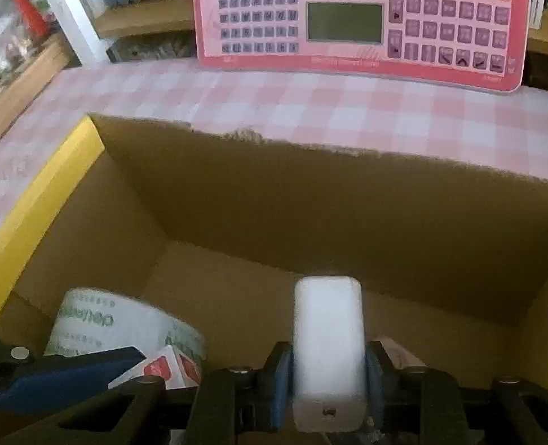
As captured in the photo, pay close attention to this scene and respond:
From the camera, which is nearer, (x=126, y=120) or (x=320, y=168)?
(x=320, y=168)

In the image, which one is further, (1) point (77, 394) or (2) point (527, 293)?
(2) point (527, 293)

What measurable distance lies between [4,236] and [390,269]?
0.626 feet

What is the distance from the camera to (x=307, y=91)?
0.36m

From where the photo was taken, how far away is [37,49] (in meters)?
0.53

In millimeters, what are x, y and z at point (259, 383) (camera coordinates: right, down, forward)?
(-4, 38, 96)

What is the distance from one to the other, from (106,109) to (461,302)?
0.41m

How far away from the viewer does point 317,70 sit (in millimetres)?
376

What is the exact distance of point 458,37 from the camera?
0.30 metres

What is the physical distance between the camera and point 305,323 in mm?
129

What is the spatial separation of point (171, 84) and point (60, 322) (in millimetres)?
319

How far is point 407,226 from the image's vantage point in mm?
166

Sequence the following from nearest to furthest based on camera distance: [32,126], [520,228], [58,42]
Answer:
[520,228] < [32,126] < [58,42]

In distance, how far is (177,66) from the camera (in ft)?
1.49

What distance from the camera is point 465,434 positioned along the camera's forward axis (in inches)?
2.37

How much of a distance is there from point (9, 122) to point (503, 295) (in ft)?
1.99

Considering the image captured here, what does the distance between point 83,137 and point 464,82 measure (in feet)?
0.97

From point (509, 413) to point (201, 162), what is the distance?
6.48 inches

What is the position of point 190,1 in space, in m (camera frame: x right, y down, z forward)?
(-0.112, -0.279, 0.475)

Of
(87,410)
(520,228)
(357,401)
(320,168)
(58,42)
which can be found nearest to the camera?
(87,410)

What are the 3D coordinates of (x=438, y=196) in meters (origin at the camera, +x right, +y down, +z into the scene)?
(0.059, -0.010, 0.145)

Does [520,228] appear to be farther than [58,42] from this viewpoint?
No

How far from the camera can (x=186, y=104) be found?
15.67 inches
